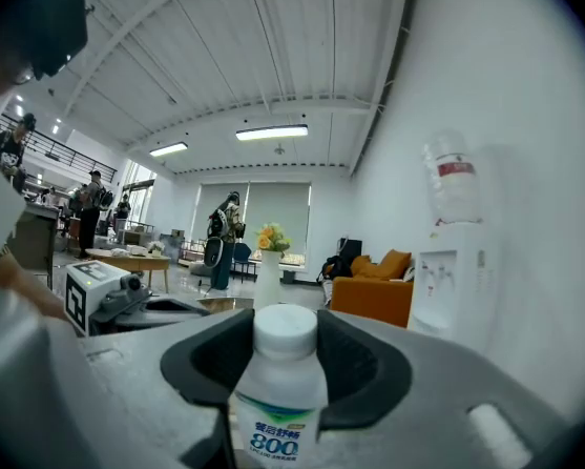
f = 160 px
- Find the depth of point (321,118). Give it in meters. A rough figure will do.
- About 2.31 m
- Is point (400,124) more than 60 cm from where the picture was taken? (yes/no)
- Yes
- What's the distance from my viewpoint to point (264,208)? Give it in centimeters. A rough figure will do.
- About 422 cm
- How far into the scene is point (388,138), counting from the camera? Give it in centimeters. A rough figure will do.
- About 171 cm
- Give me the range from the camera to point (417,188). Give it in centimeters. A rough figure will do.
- About 114 cm
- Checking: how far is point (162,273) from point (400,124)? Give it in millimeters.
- About 4387 mm
